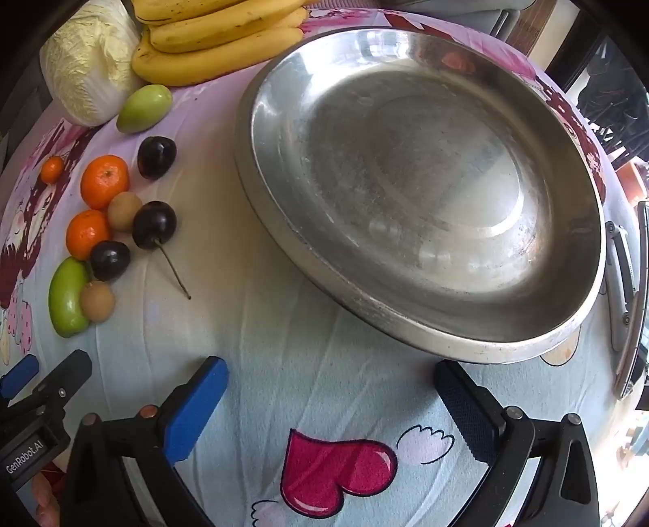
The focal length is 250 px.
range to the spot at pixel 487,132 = 13.2 cm
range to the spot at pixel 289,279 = 11.2 cm
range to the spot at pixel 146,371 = 10.3 cm
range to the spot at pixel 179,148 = 12.9 cm
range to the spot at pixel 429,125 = 13.1 cm
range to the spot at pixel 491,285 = 11.3 cm
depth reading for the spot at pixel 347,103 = 13.3 cm
